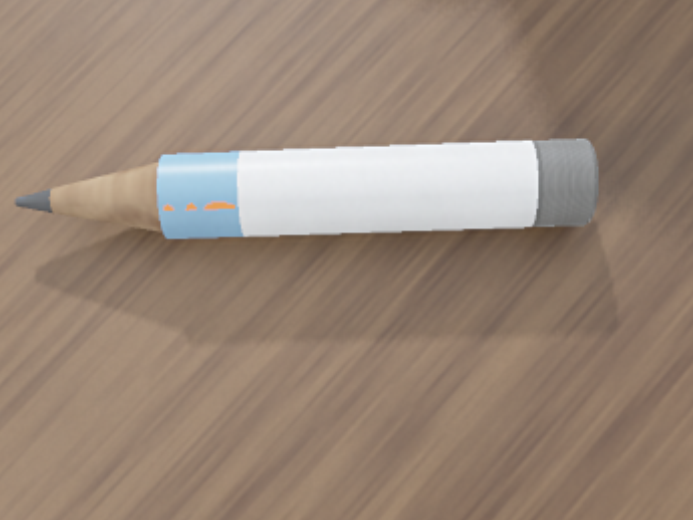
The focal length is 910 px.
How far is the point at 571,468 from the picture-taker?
0.621ft

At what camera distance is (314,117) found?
214 mm

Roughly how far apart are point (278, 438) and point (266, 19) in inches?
3.96

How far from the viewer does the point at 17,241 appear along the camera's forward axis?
0.677ft

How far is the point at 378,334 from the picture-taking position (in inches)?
7.82

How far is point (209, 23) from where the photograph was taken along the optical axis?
8.73 inches

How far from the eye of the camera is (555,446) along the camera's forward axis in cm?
19.1

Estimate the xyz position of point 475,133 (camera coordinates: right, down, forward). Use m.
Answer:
(0.029, -0.029, 0.212)

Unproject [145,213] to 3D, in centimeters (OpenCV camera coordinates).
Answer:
(-4.3, -1.0, 19.3)

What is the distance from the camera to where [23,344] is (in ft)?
0.654

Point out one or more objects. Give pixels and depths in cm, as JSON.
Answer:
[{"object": "marker", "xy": [342, 189], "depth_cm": 18.9}]

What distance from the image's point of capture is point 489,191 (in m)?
0.189
